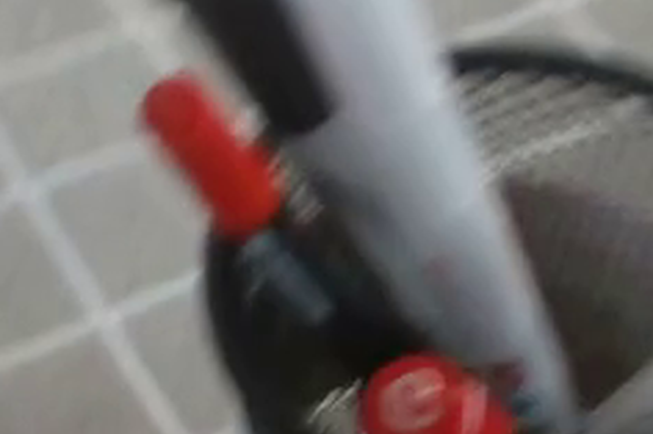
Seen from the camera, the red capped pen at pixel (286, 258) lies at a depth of 226 millimetres.
